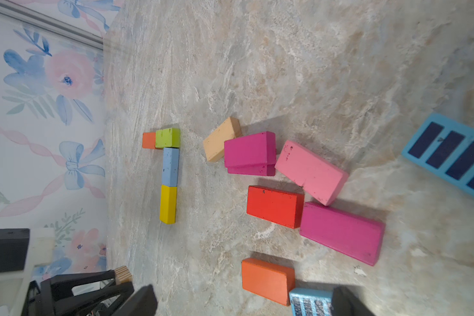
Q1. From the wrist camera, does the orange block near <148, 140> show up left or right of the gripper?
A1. left

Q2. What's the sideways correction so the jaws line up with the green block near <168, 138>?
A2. left 5.3 inches

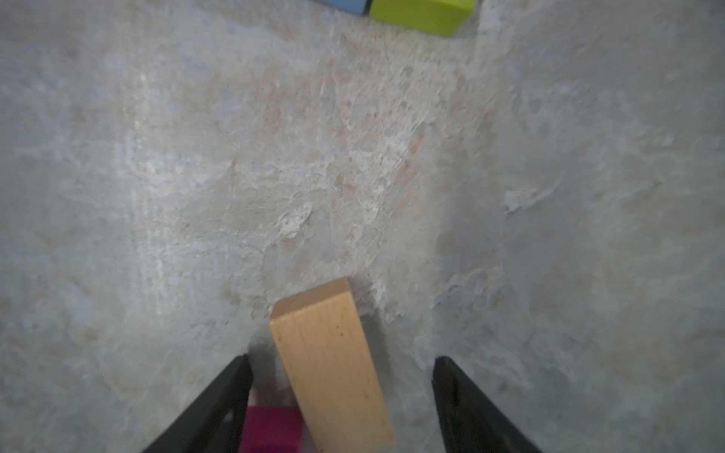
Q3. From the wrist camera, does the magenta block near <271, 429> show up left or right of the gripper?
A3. left

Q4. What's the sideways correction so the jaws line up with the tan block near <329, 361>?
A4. left 0.3 inches

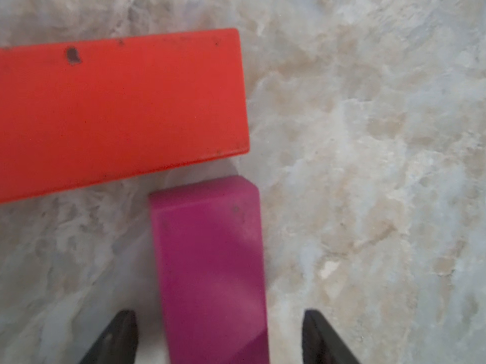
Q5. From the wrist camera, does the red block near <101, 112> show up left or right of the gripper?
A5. left

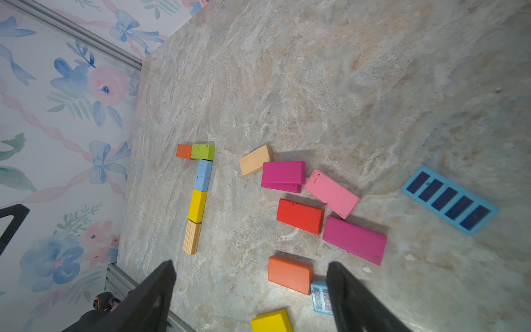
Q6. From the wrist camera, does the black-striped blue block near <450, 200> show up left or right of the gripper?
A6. right

